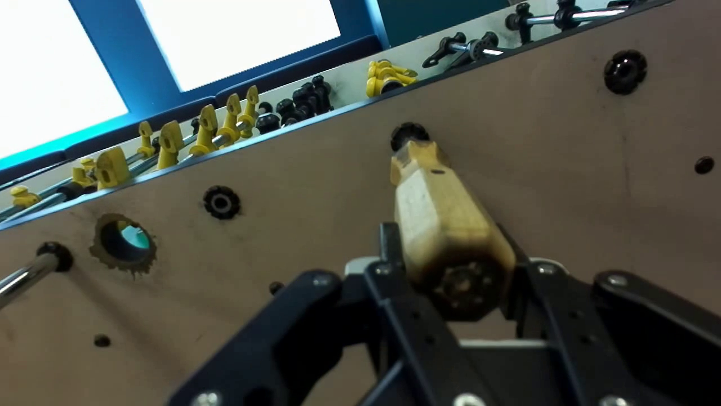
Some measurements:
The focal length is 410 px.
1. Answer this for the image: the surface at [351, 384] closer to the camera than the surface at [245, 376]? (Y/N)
N.
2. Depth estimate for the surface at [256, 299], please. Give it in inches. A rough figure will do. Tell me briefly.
I'd say 14 inches.
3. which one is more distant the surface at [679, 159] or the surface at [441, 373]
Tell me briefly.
That would be the surface at [679, 159].
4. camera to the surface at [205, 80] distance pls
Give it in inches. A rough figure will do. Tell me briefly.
Maybe 106 inches.
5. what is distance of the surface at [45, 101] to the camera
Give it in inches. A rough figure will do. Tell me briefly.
Roughly 103 inches.
